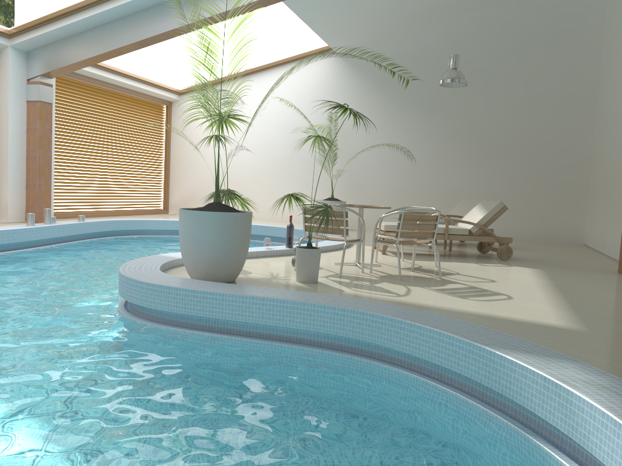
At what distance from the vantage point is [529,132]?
38.3 ft

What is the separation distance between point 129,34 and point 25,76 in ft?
7.38

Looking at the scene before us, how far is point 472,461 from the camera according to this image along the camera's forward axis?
233 cm

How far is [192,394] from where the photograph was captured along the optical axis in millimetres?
2907

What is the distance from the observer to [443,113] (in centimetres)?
1221

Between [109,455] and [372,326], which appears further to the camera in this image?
[372,326]

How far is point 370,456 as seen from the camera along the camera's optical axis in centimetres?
233

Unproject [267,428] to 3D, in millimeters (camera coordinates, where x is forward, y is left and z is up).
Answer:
(2553, 206, -925)

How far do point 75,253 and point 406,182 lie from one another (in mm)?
7478

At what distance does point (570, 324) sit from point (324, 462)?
247cm

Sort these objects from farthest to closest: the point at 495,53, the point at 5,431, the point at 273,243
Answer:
the point at 495,53, the point at 273,243, the point at 5,431

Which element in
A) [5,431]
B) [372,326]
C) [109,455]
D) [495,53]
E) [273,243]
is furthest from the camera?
[495,53]

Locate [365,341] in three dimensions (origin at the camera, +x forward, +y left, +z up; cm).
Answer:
(376, -38, -76)

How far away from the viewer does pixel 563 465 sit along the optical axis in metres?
2.34

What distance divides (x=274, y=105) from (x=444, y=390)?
11.2 m

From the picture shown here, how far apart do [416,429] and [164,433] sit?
1.19 m

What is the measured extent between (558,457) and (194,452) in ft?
5.25

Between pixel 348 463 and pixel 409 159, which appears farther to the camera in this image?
pixel 409 159

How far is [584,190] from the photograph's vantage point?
11394 mm

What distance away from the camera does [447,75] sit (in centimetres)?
973

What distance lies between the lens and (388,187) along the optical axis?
41.7ft

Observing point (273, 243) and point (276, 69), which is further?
point (276, 69)

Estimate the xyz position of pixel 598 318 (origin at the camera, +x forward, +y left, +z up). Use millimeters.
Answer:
(4158, -2215, -663)
